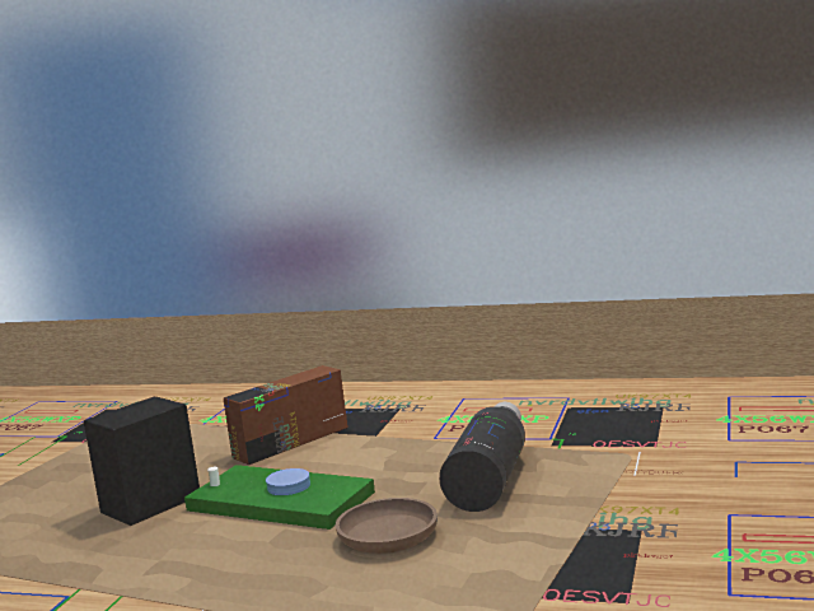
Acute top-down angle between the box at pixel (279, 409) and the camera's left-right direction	41°
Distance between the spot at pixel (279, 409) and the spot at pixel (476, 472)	11 in
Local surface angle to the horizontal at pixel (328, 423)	90°
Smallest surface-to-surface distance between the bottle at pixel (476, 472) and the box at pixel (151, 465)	9 in
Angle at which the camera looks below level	13°
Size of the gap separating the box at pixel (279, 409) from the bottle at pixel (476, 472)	7 in
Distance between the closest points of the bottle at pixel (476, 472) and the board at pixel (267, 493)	3 in
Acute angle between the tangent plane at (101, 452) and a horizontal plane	90°
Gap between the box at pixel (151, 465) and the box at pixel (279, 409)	3 in
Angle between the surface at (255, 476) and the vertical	90°
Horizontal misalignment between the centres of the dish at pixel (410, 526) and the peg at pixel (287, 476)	5 in
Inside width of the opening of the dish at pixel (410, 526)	3 in
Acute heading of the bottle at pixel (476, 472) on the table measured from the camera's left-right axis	74°
